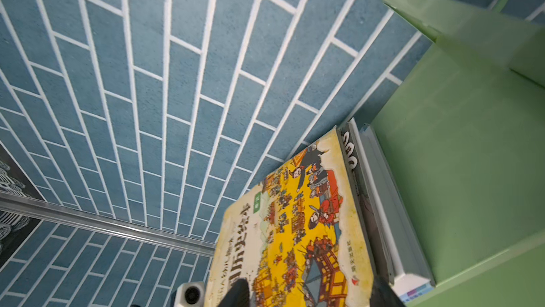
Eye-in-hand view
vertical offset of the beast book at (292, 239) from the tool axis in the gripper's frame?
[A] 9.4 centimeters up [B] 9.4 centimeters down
[B]
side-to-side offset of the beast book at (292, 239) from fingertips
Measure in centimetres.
1.3 centimeters to the left
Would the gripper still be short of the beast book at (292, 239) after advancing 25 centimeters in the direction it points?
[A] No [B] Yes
[A]
